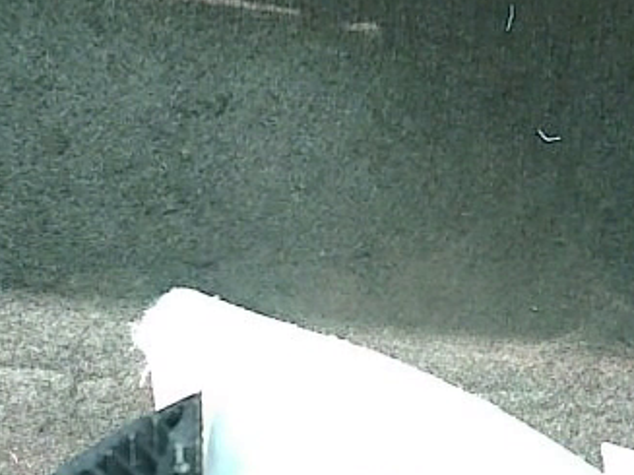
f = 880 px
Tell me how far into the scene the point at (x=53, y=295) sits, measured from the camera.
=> 22.4 cm.
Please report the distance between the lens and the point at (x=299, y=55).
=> 22.7 cm.
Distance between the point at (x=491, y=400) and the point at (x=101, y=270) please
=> 11.4 cm.
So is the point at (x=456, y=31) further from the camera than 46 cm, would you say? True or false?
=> False.
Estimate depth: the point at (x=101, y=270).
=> 22.5 cm.
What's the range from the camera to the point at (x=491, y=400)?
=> 24.9 cm.
